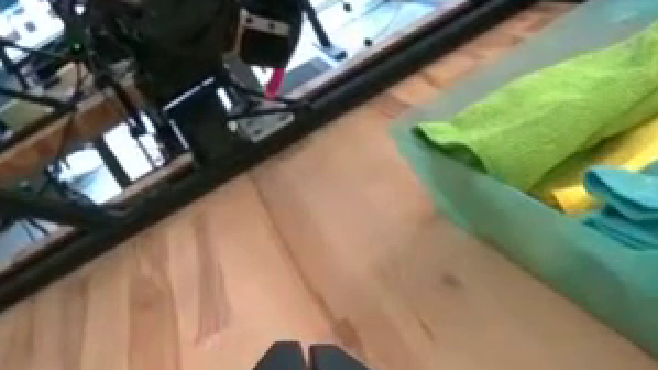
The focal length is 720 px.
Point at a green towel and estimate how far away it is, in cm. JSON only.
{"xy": [582, 100], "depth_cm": 39.1}
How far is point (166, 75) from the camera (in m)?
0.686
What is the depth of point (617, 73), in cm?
39.4
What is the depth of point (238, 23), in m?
0.540
